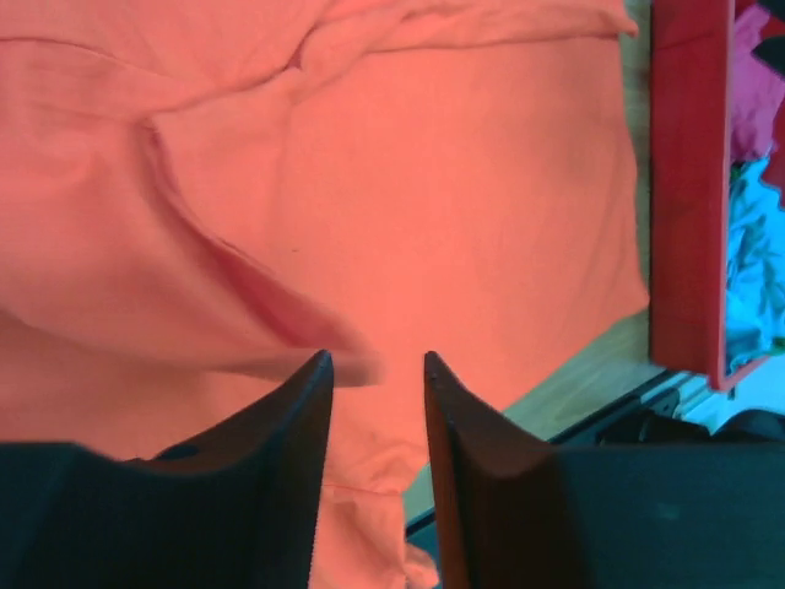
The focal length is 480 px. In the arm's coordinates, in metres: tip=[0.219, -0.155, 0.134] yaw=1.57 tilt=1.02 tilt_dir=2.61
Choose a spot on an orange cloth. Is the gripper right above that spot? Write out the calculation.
Orange cloth: pixel (249, 184)
Spot straight below the gripper: (251, 332)
Gap right in the picture ≈ 0.009 m
Gap up in the picture ≈ 0.072 m
Picture right, in the arm's axes = (cos(yaw), sin(yaw)) = (cos(1.57), sin(1.57)) = (0.001, 1.000)
Picture up, in the arm's axes = (-sin(yaw), cos(yaw)) = (-1.000, 0.001)
Move = gap right × picture right + gap up × picture up = 0.009 × (0.001, 1.000) + 0.072 × (-1.000, 0.001) = (-0.072, 0.009) m
Target = tip + move = (0.219, -0.155) + (-0.072, 0.009) = (0.147, -0.146) m
Distance to move = √((-0.072)² + 0.009²) = 0.073 m
Lined up (within 0.02 m)? 0.073 ≥ 0.02, so no
